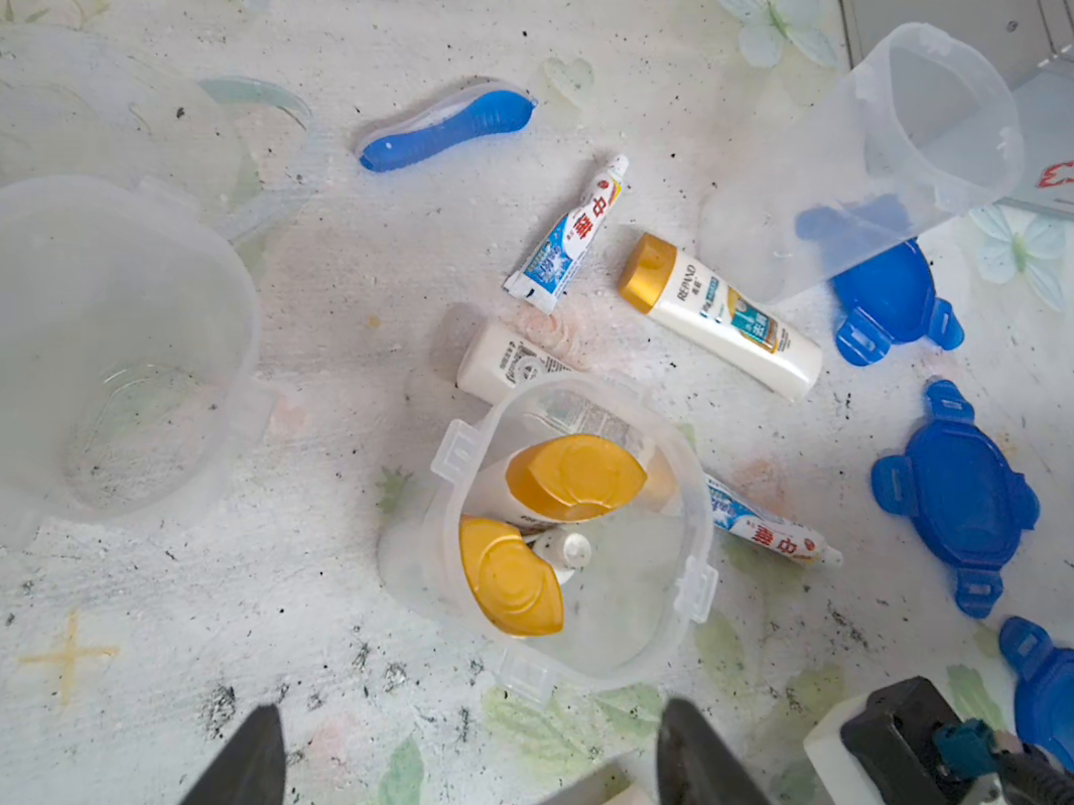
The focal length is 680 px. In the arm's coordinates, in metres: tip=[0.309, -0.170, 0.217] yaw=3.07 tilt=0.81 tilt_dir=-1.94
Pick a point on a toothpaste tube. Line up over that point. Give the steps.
Toothpaste tube: at (550, 265)
Going straight down, the gripper lands at: (335, 637)
Gap right in the image: about 0.099 m
Gap up in the image: about 0.169 m
Image right, in the arm's axes = (cos(yaw), sin(yaw)) = (cos(3.07), sin(3.07)) = (-0.997, 0.072)
Image up, in the arm's axes = (-sin(yaw), cos(yaw)) = (-0.072, -0.997)
Move = gap right * image right + gap up * image up = 0.099 * (-0.997, 0.072) + 0.169 * (-0.072, -0.997) = (-0.111, -0.161) m
Target = tip + move = (0.309, -0.170) + (-0.111, -0.161) = (0.198, -0.331) m
Distance to move = sqrt((-0.111)^2 + (-0.161)^2) = 0.196 m
Lined up before the move (within 0.02 m)? 0.196 >= 0.02, so no
